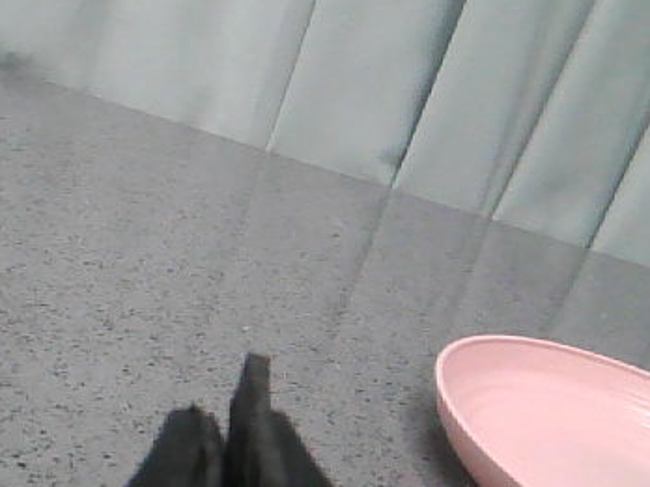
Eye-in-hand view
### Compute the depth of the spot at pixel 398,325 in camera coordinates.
0.490 meters, roughly.

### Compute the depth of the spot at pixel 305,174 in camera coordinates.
0.759 meters, roughly.

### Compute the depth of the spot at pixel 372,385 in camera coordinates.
0.406 meters, roughly.

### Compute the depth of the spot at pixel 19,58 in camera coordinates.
0.748 meters, roughly.

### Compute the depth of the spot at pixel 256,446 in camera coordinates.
0.105 meters, roughly.

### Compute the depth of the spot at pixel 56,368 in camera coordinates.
0.323 meters, roughly.

